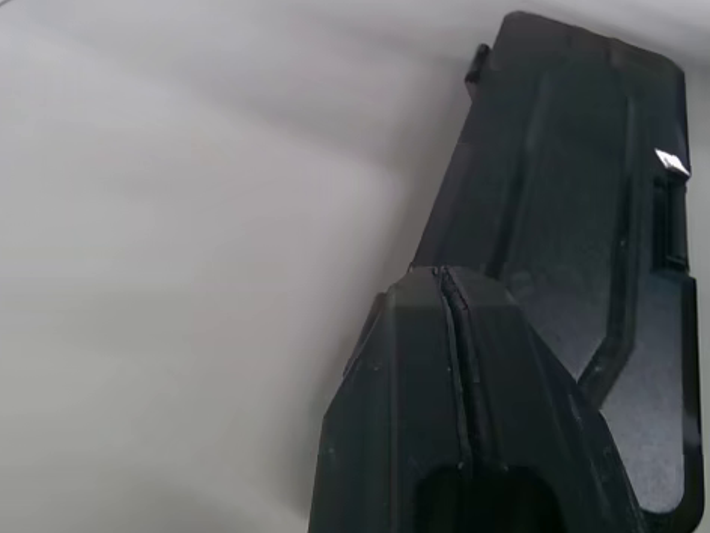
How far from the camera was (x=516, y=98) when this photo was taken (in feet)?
0.681

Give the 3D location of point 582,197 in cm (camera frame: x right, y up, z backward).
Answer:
(7.0, 2.1, -17.9)

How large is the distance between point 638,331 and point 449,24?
183 millimetres

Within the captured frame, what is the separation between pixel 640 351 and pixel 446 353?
106mm

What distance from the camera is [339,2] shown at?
0.276 meters

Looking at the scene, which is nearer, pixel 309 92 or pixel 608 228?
pixel 608 228

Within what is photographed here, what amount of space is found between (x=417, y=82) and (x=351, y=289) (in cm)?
10.9

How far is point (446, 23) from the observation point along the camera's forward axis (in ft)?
0.910

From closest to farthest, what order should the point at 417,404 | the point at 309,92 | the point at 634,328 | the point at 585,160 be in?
1. the point at 417,404
2. the point at 634,328
3. the point at 585,160
4. the point at 309,92

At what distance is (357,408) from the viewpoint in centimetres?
6.3

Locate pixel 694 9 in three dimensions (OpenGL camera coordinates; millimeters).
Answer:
(200, 152, -334)

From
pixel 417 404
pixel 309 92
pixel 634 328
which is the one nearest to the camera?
pixel 417 404

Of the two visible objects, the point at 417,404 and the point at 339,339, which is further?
the point at 339,339

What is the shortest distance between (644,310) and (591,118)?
7.9 cm

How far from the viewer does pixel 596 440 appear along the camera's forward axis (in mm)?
60

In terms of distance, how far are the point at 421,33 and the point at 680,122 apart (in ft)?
0.390

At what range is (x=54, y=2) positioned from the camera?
0.253 meters

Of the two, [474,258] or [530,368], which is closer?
[530,368]

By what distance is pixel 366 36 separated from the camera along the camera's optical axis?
0.261m

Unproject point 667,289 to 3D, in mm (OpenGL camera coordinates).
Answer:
(88, -7, -164)

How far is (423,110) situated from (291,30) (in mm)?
71

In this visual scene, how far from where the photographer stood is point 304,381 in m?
0.164

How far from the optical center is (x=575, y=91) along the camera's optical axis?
0.698 feet
